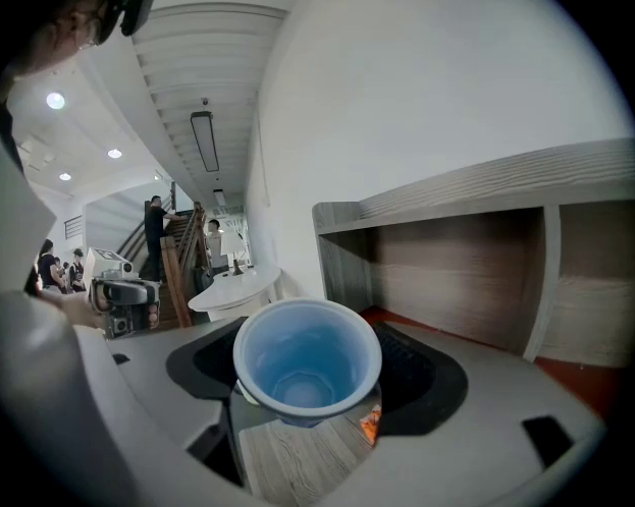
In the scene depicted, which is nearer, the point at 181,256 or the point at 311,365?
the point at 311,365

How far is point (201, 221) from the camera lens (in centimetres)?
339.4

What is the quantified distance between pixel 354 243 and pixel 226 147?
8.931ft

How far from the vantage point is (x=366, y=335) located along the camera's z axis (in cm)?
8.2

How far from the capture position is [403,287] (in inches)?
11.69

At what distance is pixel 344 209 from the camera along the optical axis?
0.329 m

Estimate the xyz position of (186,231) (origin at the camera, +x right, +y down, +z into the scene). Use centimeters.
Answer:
(-251.6, -41.1, 238.7)

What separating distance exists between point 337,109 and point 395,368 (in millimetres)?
540

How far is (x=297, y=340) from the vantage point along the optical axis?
3.97 inches

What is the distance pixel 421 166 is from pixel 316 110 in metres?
0.444

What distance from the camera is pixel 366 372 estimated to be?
67 millimetres

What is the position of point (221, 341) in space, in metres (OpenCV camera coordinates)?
(-0.048, 0.044, 0.063)

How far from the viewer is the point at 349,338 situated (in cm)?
9.3

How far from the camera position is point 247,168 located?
2296 millimetres

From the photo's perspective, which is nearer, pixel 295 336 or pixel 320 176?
pixel 295 336

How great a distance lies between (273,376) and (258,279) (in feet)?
3.095

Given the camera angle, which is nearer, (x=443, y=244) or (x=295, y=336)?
(x=295, y=336)

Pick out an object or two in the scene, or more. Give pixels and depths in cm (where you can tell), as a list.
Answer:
- blue cup (306, 359): 10.5 cm
- shelf (447, 268): 20.9 cm
- wooden tabletop (283, 467)
